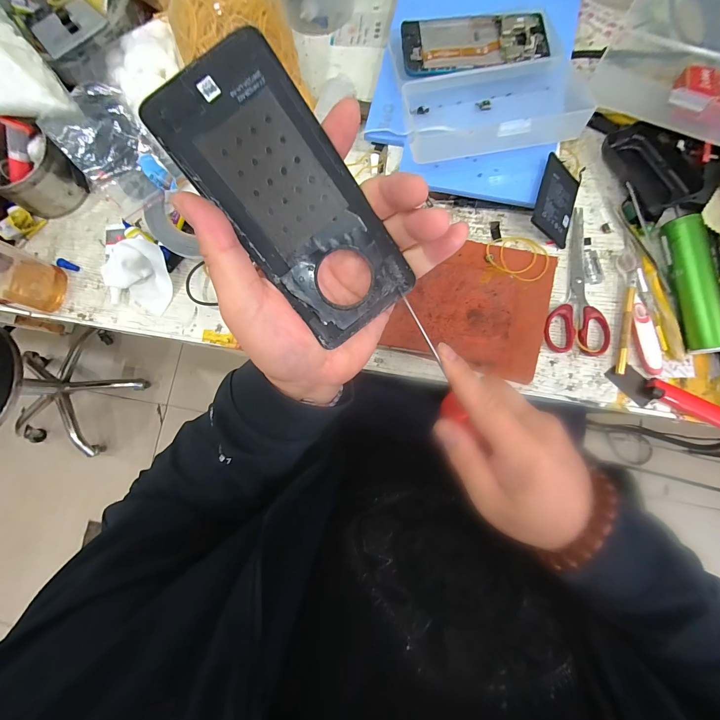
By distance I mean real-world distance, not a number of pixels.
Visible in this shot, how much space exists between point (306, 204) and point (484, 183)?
27.5 cm

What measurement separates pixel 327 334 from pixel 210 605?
0.172 meters

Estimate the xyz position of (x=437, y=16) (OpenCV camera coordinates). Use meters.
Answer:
(0.091, -0.406, 0.373)

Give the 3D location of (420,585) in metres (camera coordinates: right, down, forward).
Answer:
(0.045, 0.169, 0.236)

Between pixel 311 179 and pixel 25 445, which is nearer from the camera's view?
pixel 311 179

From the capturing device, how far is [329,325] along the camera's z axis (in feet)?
0.654

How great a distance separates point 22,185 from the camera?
36.1 centimetres

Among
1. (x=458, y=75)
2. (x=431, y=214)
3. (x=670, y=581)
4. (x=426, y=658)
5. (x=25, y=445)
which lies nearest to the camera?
(x=431, y=214)

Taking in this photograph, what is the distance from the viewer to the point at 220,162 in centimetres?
16.6

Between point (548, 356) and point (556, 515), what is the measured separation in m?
0.194

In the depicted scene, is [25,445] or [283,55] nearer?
[283,55]

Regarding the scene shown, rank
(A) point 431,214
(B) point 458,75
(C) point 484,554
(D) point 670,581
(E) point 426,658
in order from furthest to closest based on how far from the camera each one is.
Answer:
1. (B) point 458,75
2. (C) point 484,554
3. (D) point 670,581
4. (E) point 426,658
5. (A) point 431,214

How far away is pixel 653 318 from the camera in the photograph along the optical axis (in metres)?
0.340

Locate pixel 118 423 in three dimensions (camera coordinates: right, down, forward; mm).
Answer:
(-923, 242, 1204)

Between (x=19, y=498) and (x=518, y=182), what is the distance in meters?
1.837

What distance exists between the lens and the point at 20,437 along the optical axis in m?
1.144

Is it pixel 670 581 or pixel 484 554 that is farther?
pixel 484 554

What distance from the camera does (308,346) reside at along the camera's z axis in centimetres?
18.9

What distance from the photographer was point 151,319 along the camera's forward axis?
15.32 inches

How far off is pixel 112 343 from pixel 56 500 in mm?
677

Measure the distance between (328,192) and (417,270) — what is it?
0.068 metres

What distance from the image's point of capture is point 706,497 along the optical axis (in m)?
1.058

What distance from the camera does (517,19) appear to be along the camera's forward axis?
366 millimetres
